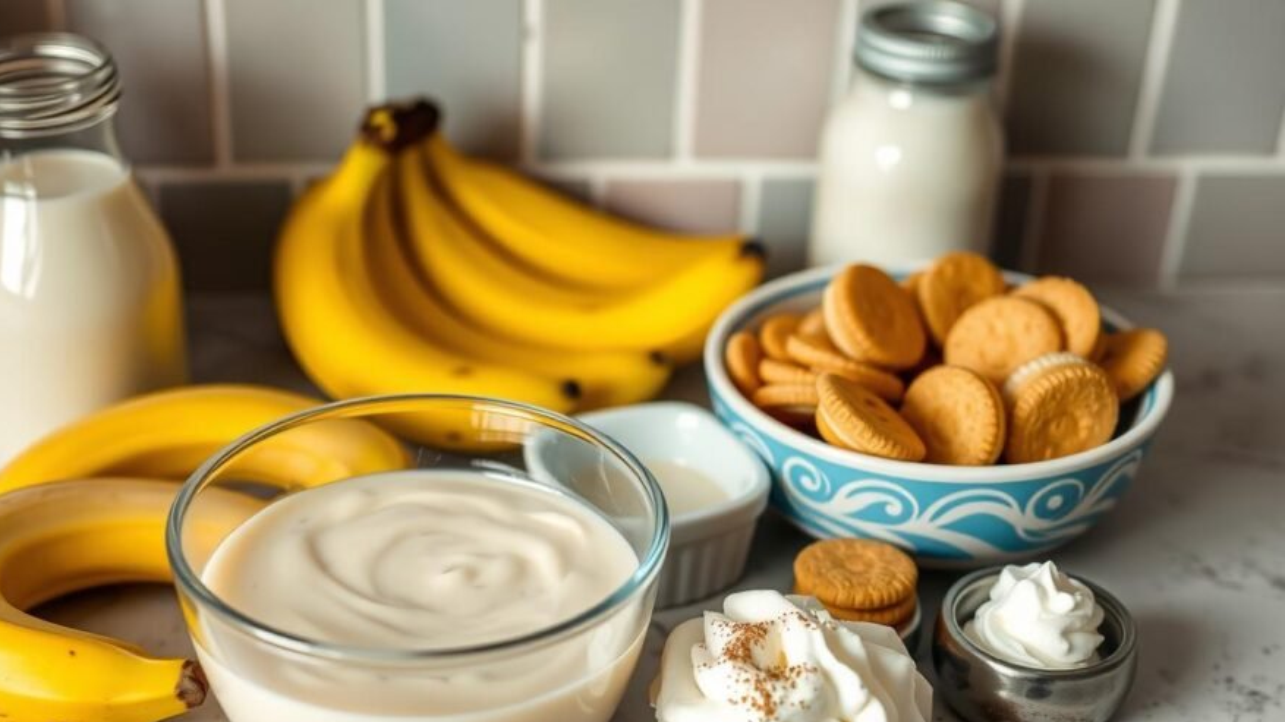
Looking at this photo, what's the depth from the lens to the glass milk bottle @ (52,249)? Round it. 109 cm
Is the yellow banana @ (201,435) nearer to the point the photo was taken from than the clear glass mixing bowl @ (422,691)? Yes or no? No
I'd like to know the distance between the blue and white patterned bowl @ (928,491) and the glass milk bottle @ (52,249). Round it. 38 cm
